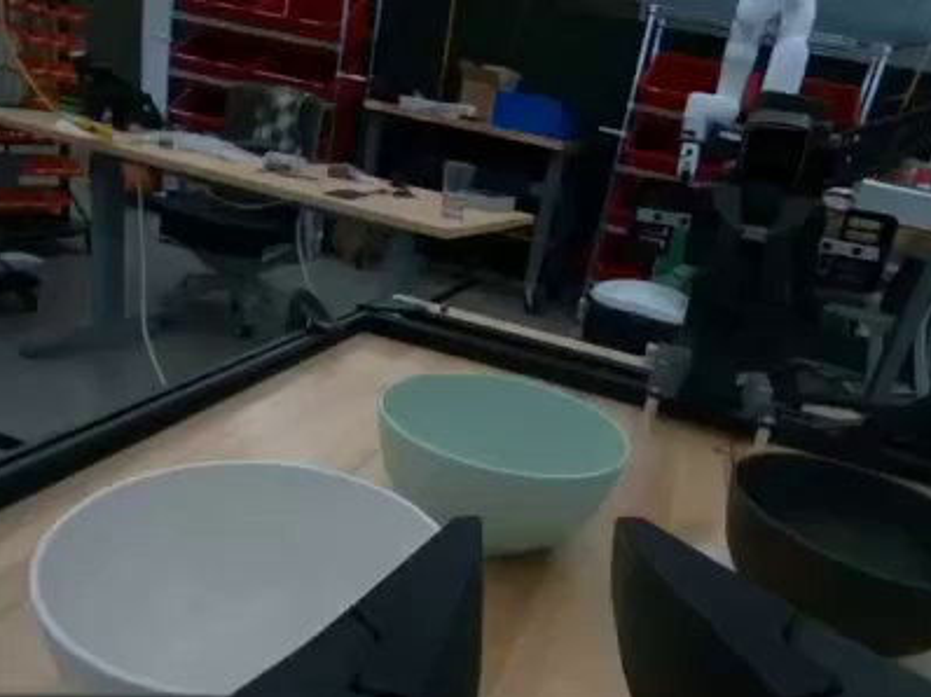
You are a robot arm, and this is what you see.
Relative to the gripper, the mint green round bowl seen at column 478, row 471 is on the left.
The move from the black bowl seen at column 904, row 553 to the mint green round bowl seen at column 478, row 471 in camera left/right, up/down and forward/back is 10 in to the left, 2 in up and 3 in back.
